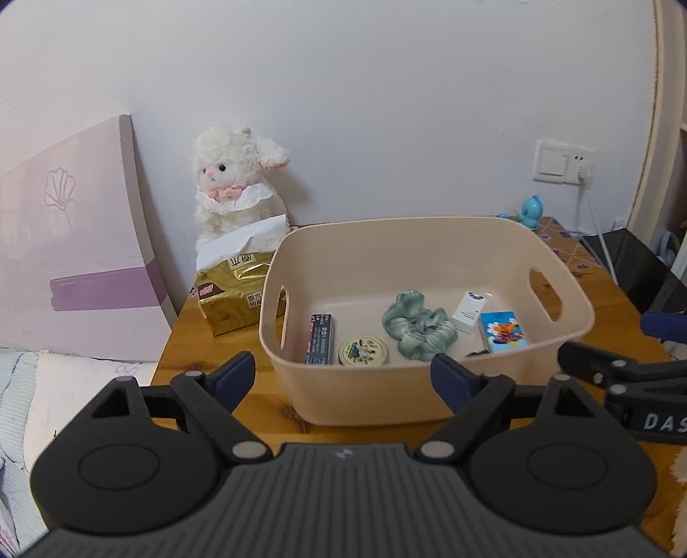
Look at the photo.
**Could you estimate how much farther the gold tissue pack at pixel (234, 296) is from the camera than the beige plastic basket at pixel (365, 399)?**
~5.5 in

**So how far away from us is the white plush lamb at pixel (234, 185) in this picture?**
~18.0 in

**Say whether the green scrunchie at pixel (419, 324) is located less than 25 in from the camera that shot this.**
yes

